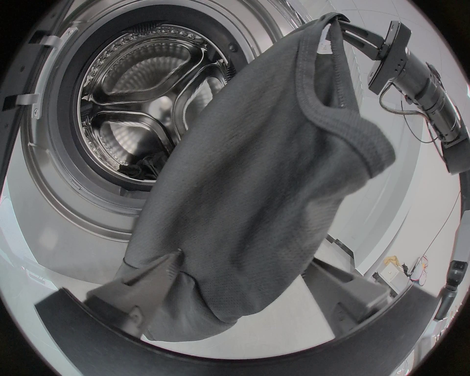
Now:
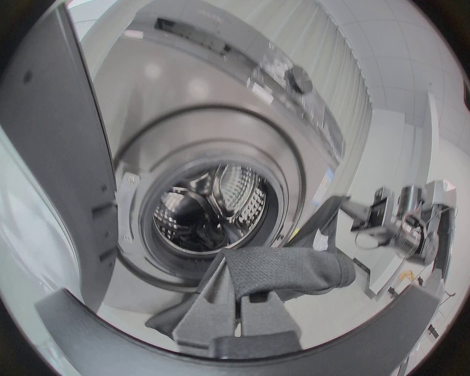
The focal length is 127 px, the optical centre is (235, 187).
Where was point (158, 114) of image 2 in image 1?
out of view
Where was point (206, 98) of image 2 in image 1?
out of view
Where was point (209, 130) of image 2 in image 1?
out of view
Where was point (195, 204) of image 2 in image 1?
[153, 138]
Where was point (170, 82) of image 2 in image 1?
out of view
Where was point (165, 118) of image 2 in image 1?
out of view
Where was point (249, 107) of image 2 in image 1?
out of view
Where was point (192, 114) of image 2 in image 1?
out of view
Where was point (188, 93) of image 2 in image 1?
out of view
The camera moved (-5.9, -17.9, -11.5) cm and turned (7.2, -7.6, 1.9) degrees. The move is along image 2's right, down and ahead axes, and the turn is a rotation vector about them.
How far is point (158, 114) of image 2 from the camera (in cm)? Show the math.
Match in image 1: out of view, so can't triangulate
Estimated depth ~ 13.2 cm
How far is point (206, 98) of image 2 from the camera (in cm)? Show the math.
Match in image 1: out of view, so can't triangulate
Estimated depth ~ 14.6 cm
